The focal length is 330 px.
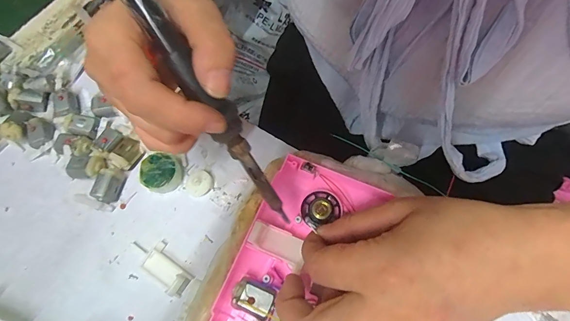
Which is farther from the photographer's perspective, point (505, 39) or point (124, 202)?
point (124, 202)

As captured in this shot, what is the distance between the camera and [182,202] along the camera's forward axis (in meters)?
0.282

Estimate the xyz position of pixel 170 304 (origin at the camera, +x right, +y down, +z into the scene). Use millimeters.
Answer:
(-87, 109, 249)

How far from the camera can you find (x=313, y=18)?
9.75 inches

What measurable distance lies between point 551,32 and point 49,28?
0.434 meters

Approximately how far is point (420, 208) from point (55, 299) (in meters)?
0.276

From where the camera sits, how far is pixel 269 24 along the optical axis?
79.3 centimetres

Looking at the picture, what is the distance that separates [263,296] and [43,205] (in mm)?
217

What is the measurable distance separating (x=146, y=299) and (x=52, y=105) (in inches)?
8.29

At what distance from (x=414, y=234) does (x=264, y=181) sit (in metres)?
0.089

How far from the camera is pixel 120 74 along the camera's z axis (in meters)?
0.153

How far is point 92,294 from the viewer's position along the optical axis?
0.254m

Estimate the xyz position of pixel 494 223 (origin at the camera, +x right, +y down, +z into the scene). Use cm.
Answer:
(10.4, 3.1, 16.2)

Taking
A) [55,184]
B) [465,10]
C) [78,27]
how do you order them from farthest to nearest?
[78,27] > [55,184] > [465,10]

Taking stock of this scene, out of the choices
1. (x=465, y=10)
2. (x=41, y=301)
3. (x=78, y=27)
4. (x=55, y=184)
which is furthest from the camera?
(x=78, y=27)

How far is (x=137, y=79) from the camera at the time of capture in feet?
0.502

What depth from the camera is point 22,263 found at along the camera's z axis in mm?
264

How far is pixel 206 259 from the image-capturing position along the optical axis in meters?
0.261

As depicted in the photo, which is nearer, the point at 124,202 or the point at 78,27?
the point at 124,202

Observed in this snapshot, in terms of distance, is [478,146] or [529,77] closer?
[529,77]

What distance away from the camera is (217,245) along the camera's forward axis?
0.871 feet

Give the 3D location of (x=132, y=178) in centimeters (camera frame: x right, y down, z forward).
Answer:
(-13.6, 1.6, 29.1)

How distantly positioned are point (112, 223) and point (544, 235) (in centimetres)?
29.8
